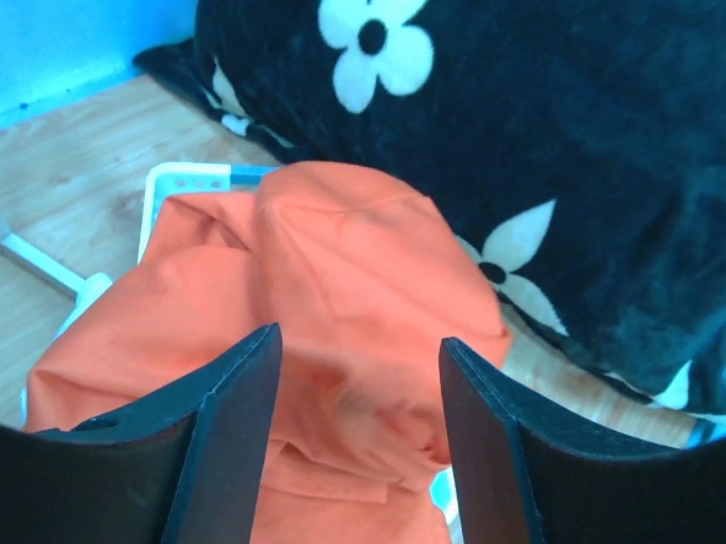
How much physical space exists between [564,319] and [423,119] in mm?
204

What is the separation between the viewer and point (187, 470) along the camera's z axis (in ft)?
0.231

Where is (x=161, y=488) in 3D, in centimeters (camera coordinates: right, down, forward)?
(-2.6, 2.8, 6.2)

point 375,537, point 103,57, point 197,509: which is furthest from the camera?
point 103,57

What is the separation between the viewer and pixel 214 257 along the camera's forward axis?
0.266 metres

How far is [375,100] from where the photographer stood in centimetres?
38.6

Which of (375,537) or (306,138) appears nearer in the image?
(375,537)

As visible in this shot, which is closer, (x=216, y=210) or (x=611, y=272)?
(x=216, y=210)

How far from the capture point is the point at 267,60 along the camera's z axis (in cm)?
43.6

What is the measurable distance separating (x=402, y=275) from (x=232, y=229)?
100 mm

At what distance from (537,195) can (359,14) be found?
191 mm

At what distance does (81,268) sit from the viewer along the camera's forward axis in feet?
1.375

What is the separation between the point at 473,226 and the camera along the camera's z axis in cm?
40.0

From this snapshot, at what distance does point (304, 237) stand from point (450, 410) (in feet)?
0.521

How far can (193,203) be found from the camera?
274 millimetres

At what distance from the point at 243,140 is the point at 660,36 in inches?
15.91

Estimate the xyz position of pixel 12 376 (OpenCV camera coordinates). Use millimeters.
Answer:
(-268, 80, 360)

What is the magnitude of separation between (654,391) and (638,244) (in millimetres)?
169

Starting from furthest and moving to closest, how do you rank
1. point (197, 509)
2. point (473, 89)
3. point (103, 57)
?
1. point (103, 57)
2. point (473, 89)
3. point (197, 509)

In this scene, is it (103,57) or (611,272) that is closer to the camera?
(611,272)

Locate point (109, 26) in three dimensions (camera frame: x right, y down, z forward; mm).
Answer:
(-282, -274, 534)

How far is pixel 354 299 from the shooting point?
0.823ft

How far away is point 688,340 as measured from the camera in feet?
1.238
